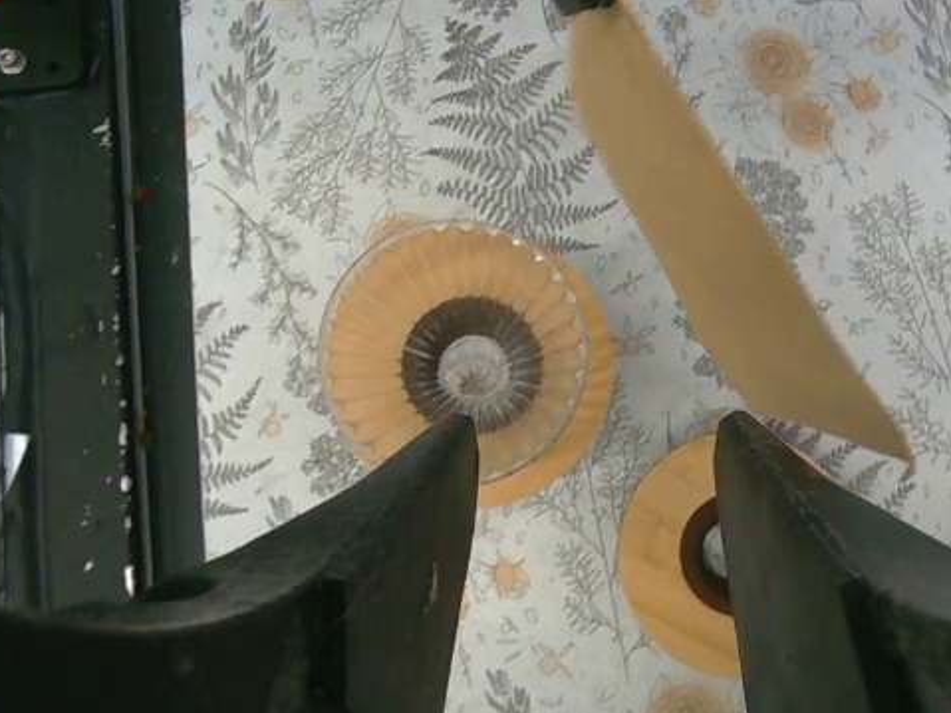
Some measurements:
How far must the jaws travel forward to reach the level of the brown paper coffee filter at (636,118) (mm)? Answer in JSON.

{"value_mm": 46}

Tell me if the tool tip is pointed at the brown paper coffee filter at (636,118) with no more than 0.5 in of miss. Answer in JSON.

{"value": false}

